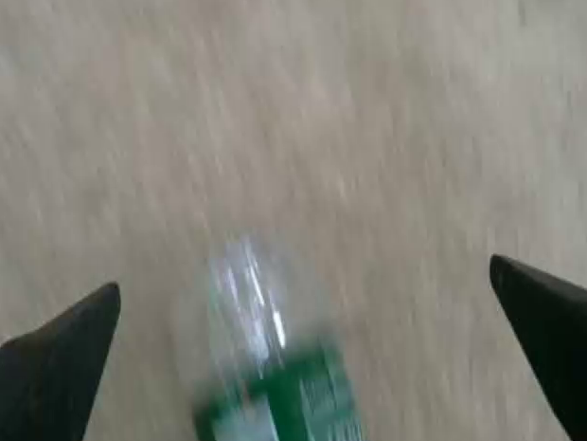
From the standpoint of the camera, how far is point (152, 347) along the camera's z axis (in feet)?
0.61

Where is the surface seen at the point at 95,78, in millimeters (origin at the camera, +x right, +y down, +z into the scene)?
(-96, -52, 221)

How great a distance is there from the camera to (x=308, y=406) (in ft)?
0.45

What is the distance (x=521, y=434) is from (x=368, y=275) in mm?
91

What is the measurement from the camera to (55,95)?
212mm

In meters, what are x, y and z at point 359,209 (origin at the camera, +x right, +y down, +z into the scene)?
(0.033, -0.004, 0.242)

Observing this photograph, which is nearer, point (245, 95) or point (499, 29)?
point (245, 95)

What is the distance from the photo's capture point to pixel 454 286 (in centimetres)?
24.4

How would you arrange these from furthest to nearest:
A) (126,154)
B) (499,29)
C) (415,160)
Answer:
(499,29) → (415,160) → (126,154)

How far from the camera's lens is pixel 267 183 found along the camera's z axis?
23.1 centimetres

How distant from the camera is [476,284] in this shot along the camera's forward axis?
0.25m

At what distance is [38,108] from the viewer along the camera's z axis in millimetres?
207

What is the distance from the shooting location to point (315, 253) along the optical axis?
0.23 meters

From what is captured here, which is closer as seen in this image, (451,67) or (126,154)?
(126,154)

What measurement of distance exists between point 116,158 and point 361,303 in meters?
0.12

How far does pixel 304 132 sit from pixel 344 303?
7.3cm

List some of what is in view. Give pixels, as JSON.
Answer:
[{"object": "small clear bottle", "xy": [289, 425]}]

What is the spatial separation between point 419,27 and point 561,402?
24.3 cm
